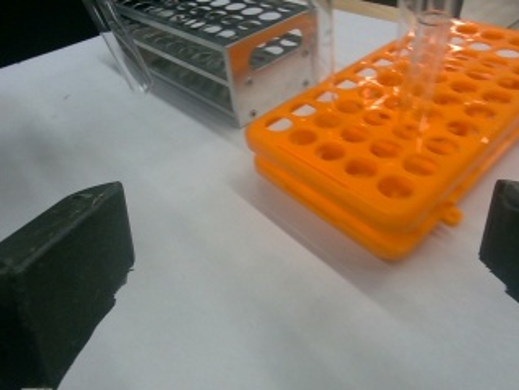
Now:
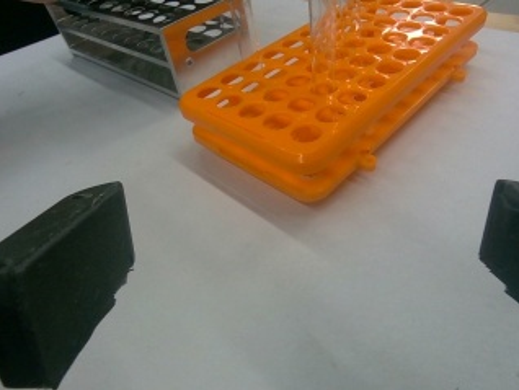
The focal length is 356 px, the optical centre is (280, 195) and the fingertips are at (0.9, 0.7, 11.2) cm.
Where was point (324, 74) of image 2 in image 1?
[406, 113]
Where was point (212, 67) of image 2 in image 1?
[272, 87]
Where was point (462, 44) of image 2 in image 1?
out of view
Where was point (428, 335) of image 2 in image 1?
out of view
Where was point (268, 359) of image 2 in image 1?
out of view
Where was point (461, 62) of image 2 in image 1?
out of view
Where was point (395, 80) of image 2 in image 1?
[491, 128]
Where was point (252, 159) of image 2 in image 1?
[325, 204]
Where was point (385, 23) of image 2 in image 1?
[467, 56]
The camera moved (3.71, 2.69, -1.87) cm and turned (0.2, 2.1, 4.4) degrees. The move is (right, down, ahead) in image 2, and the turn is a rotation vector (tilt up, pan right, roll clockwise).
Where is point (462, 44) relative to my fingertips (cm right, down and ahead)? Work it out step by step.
In image 1: out of view, so can't triangulate
Estimated depth: about 28.0 cm
Right of the camera: about 14.5 cm
Down from the camera: about -12.0 cm
From the fingertips = (right, down, depth) - fingertips = (14.5, -12.0, 28.0) - (0.9, 0.7, 11.2) = (13.6, -12.7, 16.8) cm
Would the fingertips close on that exact spot? no
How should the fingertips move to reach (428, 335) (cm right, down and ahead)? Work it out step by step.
In image 1: out of view, so can't triangulate
Estimated depth: about 16.3 cm
Right of the camera = (x - centre x) * depth / focal length = (428 - 280) * 16.3 / 356 = 6.8 cm
Down from the camera = (y - centre y) * depth / focal length = (335 - 195) * 16.3 / 356 = 6.4 cm
From the fingertips = (right, down, depth) - fingertips = (6.8, 6.4, 16.3) - (0.9, 0.7, 11.2) = (5.9, 5.7, 5.1) cm
Would the fingertips close on that exact spot? no
